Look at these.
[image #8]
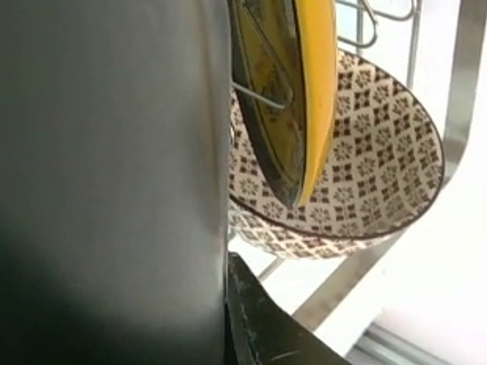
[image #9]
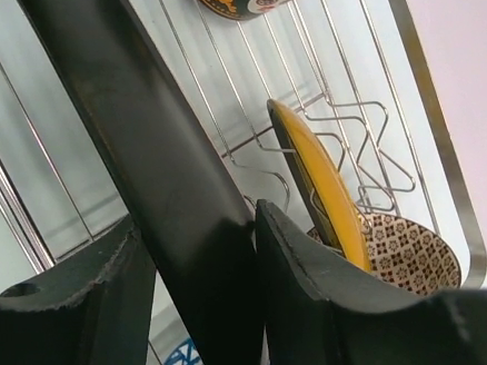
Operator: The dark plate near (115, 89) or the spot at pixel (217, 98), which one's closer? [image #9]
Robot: The dark plate near (115, 89).
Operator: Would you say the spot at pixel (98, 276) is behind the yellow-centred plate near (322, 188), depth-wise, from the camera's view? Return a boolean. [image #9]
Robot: False
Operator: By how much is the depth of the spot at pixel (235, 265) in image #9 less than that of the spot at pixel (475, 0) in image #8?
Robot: 6.3 inches.
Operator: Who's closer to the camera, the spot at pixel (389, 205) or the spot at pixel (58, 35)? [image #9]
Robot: The spot at pixel (58, 35).
